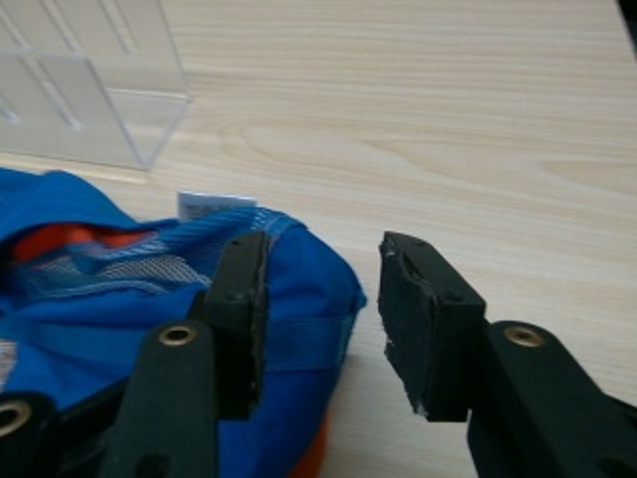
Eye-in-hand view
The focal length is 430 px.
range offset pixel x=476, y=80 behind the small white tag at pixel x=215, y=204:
126 millimeters.
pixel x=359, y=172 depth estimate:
220 millimeters.
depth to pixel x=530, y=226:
198 millimeters.
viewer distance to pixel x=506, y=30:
289 millimeters.
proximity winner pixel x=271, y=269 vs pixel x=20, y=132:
Pixel x=271, y=269.
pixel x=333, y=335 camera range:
112 millimeters.
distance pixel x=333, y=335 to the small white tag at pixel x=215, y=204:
55 millimeters.
